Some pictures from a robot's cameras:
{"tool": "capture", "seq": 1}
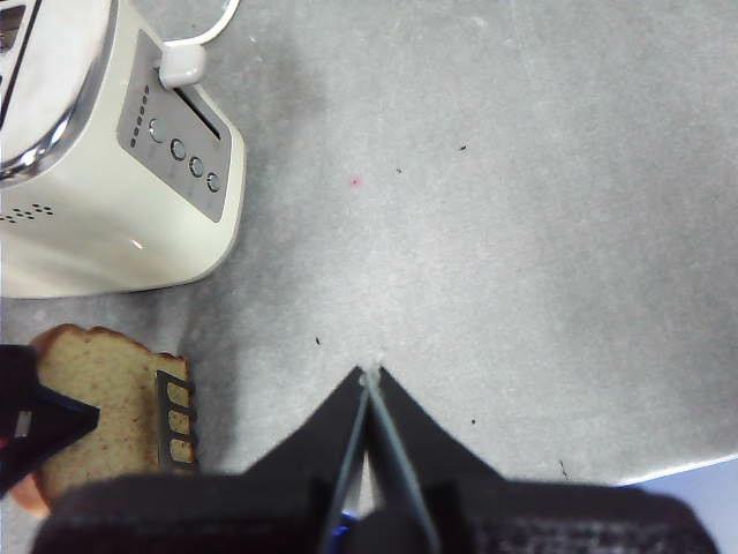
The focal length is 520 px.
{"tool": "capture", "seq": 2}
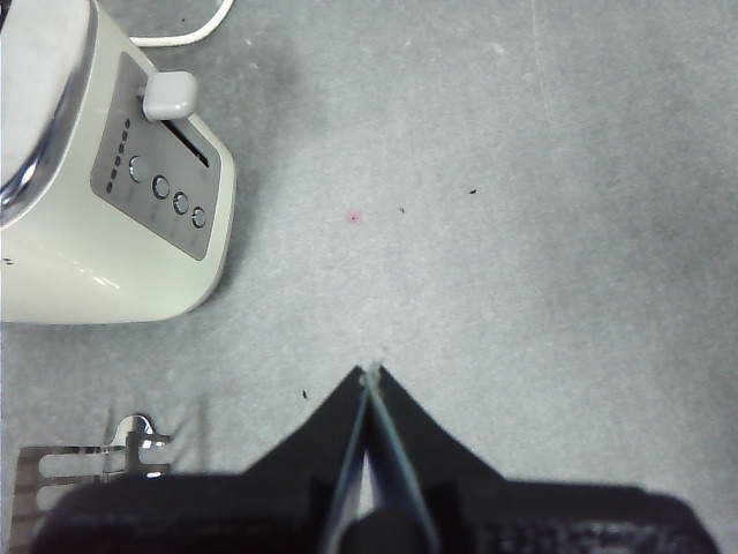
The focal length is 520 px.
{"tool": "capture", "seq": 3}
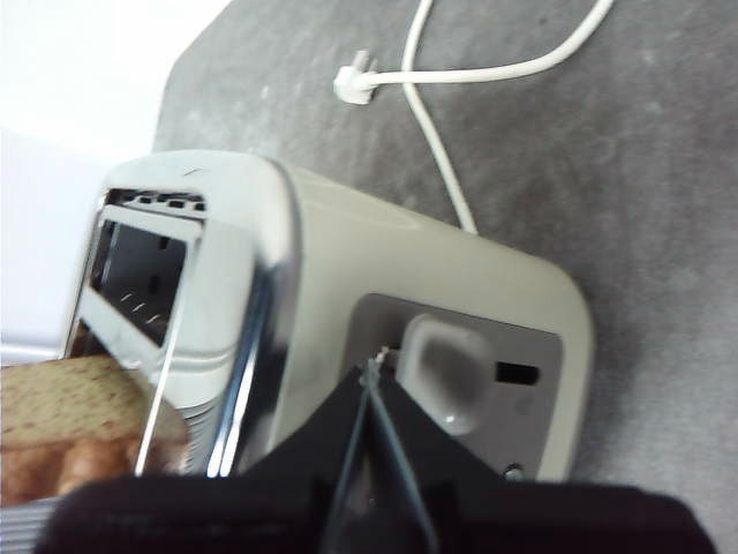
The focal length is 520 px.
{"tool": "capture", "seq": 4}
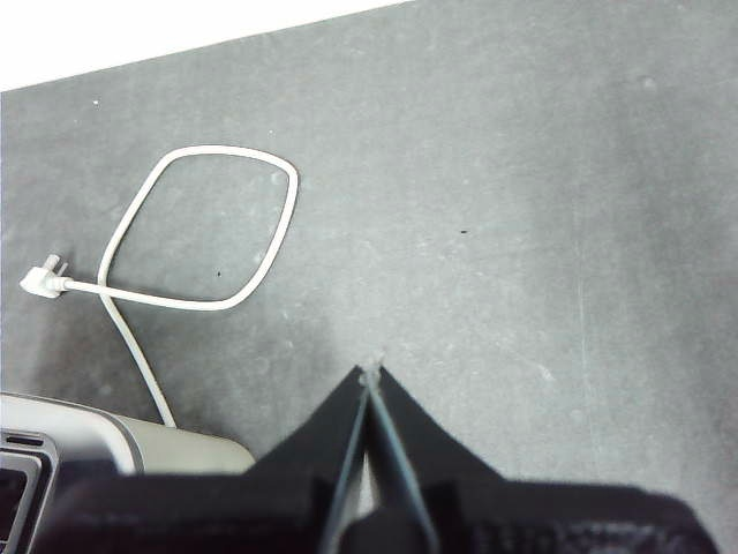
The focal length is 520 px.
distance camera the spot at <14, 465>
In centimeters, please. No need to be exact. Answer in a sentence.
The camera is 24 cm from the spot at <14, 465>.

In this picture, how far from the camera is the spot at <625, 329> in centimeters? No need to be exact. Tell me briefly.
Somewhere near 39 cm.

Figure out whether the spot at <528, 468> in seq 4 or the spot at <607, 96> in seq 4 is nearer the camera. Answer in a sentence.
It looks like the spot at <528, 468> in seq 4 is nearer.

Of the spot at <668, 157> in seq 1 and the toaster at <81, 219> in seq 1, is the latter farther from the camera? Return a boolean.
false

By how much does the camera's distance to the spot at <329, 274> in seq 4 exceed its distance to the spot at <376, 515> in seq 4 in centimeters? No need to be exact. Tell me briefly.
37 cm farther.

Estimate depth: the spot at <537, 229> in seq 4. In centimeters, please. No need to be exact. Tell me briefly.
43 cm, roughly.

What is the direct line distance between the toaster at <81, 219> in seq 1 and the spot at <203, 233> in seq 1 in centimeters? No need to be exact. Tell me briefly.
Just about 8 cm.

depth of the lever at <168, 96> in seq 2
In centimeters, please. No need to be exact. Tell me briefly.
28 cm.

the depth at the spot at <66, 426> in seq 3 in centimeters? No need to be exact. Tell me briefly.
Depth: 19 cm.

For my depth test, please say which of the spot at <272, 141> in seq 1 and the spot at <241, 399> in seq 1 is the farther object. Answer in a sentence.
The farther one is the spot at <272, 141> in seq 1.

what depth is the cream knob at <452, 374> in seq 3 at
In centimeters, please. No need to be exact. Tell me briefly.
About 14 cm.

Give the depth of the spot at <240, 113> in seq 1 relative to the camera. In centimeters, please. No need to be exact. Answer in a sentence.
It's about 47 cm away.

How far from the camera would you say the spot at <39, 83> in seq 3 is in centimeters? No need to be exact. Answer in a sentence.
It's roughly 93 cm from the lens.

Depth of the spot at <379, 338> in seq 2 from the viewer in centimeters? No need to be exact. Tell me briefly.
35 cm or so.

